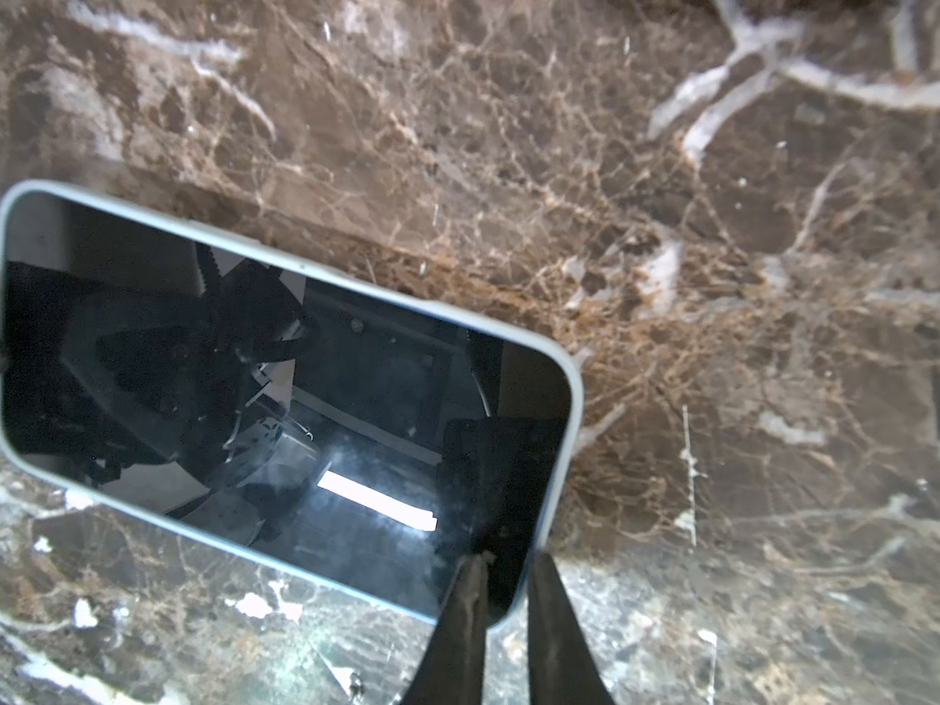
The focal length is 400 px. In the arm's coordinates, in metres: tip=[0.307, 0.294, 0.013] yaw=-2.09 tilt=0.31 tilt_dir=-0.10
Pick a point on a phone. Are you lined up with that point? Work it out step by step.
Phone: at (330, 424)
Spot straight below the gripper: (506, 562)
Error right in the picture ≈ -0.044 m
Error up in the picture ≈ 0.032 m
Picture right, in the arm's axes = (cos(yaw), sin(yaw)) = (cos(-2.09), sin(-2.09)) = (-0.496, -0.868)
Picture up, in the arm's axes = (-sin(yaw), cos(yaw)) = (0.868, -0.496)
Move = error right * picture right + error up * picture up = -0.044 * (-0.496, -0.868) + 0.032 * (0.868, -0.496) = (0.050, 0.022) m
New position = tip + move = (0.307, 0.294) + (0.050, 0.022) = (0.357, 0.316) m
Distance to move = sqrt(0.050^2 + 0.022^2) = 0.055 m
Lined up (within 0.02 m)? 0.055 >= 0.02, so no
